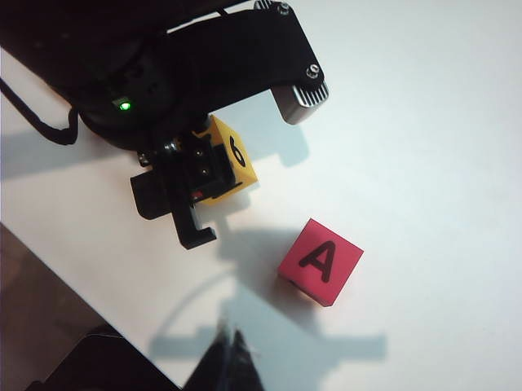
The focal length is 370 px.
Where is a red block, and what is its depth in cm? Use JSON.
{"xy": [320, 262], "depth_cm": 29.4}
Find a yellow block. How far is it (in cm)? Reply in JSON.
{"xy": [222, 133], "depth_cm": 27.9}
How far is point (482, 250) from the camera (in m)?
0.341
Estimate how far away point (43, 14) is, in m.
0.111
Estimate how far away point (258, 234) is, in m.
0.354
